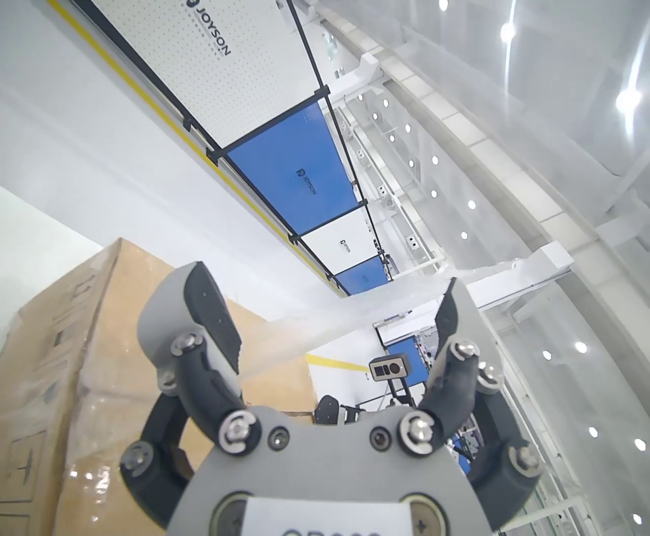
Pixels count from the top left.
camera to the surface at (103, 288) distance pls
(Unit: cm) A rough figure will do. 16
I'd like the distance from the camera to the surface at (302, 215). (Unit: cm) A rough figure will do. 297
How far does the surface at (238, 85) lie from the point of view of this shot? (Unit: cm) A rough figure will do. 174
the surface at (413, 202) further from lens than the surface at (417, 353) Yes.
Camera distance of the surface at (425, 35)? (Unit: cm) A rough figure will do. 578
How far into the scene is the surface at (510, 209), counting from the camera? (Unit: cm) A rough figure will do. 588
